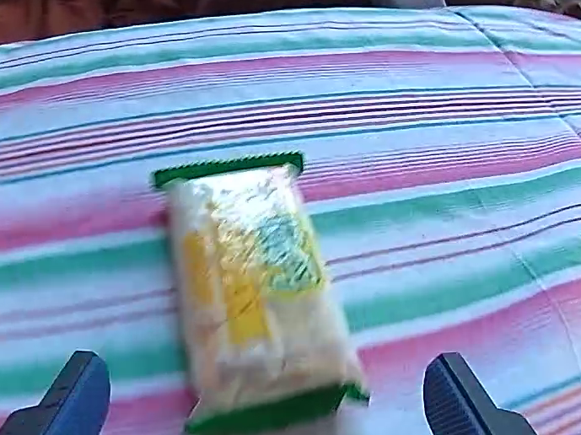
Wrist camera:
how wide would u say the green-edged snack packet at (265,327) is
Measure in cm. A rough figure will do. 5 cm.
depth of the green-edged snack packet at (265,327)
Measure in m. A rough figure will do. 0.16 m.
